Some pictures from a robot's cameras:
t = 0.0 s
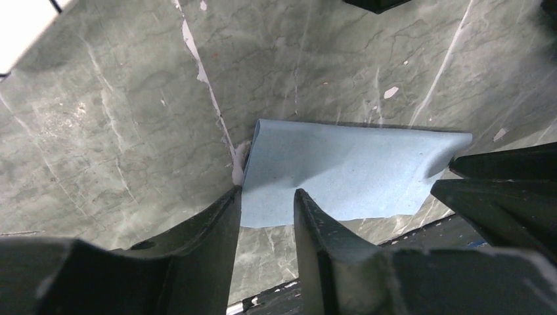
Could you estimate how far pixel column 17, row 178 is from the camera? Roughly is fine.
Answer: About 11 cm.
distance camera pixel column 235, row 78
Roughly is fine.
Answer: About 12 cm.
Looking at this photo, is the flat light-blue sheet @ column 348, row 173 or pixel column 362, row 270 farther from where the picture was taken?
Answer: The flat light-blue sheet @ column 348, row 173.
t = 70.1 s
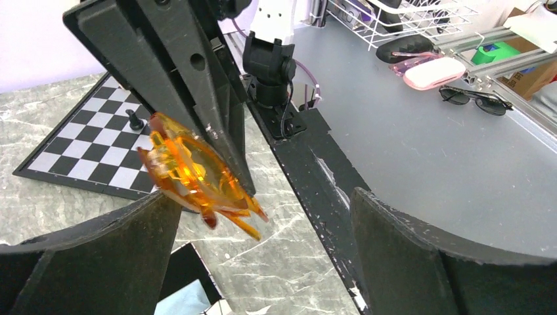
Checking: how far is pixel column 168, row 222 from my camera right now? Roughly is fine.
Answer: About 13 cm.
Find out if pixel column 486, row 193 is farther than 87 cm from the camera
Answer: No.
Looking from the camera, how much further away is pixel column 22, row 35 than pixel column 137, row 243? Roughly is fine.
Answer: About 46 cm.
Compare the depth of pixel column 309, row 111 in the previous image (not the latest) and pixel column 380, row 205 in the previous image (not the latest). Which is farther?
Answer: Pixel column 380, row 205 in the previous image (not the latest).
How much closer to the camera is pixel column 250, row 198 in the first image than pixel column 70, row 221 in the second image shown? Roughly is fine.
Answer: 27 cm.
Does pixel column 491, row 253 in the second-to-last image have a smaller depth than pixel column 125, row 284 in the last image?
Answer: Yes.
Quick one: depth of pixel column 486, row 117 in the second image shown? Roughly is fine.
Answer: About 60 cm.
